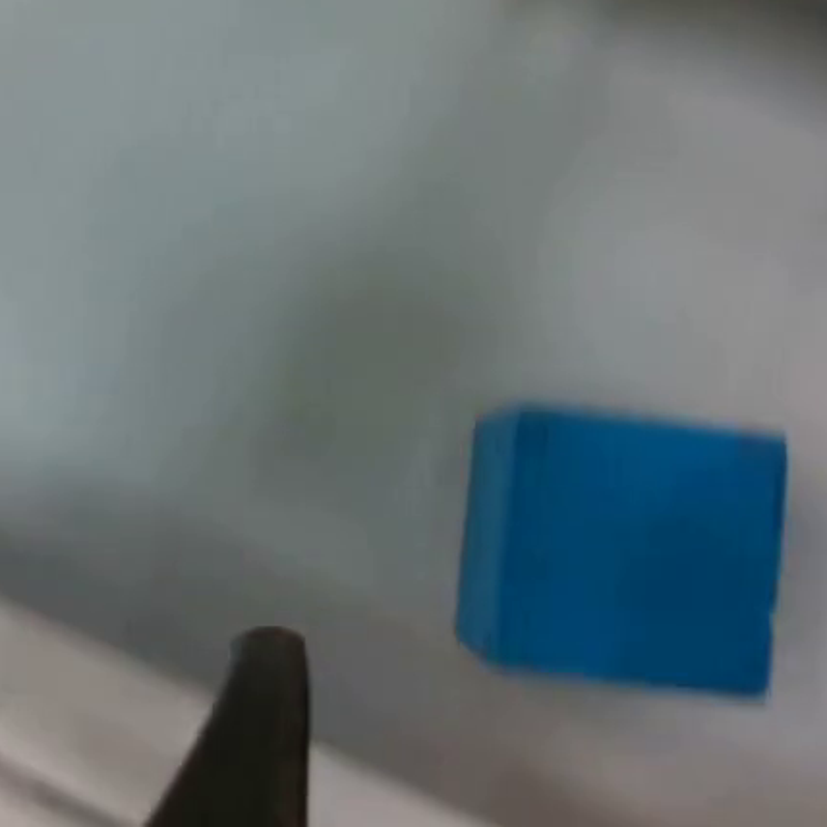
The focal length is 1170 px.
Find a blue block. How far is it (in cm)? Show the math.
Pixel: (625, 549)
Opposite edges: (608, 682), (636, 417)
Apparent size = sqrt((636 - 608)^2 + (682 - 417)^2) = 266 px
Real size: about 5.0 cm
Distance from the camera = focal length * real size / apparent size = 1170 * 5.0 / 266 = 22.0 cm
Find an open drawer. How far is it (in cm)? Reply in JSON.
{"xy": [107, 246], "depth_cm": 28.2}
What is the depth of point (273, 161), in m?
0.286
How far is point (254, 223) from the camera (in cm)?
28.3
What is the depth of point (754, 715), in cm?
26.1
